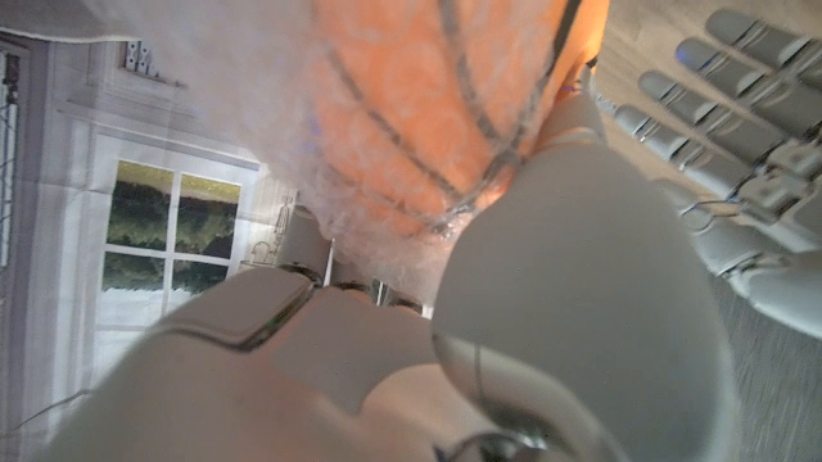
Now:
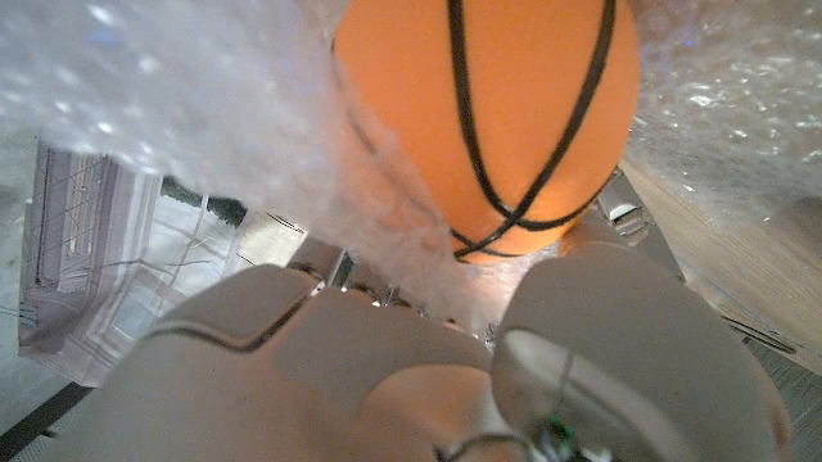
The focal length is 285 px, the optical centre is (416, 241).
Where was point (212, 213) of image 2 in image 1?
[180, 290]
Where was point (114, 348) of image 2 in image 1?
out of view
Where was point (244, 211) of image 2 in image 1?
[223, 273]
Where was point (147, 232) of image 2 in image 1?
[88, 348]
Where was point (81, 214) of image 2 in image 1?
out of view
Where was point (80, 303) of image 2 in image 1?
out of view
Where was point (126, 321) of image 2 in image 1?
out of view
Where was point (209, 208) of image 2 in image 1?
[176, 285]
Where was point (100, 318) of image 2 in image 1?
out of view
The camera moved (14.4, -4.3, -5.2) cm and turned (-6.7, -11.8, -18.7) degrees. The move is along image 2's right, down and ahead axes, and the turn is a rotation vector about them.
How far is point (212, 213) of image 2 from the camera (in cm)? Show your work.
Same point in image 1: (180, 290)
Lens distortion: small
Corrected for the turn = (180, 290) rotated by (6.7, 11.8, 18.7) degrees = (267, 193)
Parallax in x = 267 − 212 = 55 px
Pixels from centre = 267 − 416 = -149 px
Depth = (focal length × move right − pixels from centre × move ahead) / parallax = (285 × 14.4 − (-149) × (-5.2)) / 55 = (4104 − 774.8) / 55 = 3329.2 / 55 = 60.5 cm
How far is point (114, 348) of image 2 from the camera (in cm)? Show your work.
Same point in image 1: out of view, so can't triangulate
Depth by eye ≈ 62.3 cm
